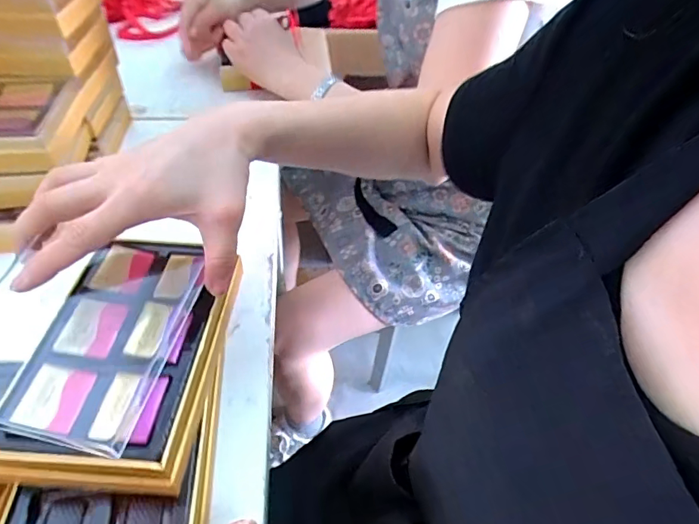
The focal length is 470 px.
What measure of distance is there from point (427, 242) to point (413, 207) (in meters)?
0.084

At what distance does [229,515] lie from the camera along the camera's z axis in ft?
0.935

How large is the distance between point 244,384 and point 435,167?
0.817 feet

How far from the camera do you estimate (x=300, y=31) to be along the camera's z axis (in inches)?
47.47

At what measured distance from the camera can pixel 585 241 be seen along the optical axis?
0.611 ft

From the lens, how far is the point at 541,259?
204 mm

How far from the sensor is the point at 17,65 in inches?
17.08

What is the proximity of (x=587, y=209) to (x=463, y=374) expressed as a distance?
0.341 ft

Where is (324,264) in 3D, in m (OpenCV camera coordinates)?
(-0.077, 0.007, 1.450)

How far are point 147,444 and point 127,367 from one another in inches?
2.08

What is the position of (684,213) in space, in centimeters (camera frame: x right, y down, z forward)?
(11.6, -1.7, 16.2)

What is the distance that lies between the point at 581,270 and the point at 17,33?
0.493 metres

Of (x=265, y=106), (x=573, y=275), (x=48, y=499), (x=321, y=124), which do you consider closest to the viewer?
(x=573, y=275)

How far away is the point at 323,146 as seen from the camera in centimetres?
36.0

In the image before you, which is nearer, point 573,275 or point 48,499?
point 573,275

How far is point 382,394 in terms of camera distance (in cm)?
115.0

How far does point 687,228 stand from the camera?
6.35 inches

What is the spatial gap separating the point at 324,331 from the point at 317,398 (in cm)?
18.2

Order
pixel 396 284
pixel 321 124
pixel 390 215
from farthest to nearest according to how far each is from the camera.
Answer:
pixel 390 215 > pixel 396 284 > pixel 321 124

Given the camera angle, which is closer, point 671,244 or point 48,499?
point 671,244

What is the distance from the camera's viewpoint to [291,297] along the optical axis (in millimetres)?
701

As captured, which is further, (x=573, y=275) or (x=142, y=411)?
(x=142, y=411)

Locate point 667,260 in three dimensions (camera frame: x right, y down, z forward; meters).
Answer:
(0.113, -0.001, 0.166)
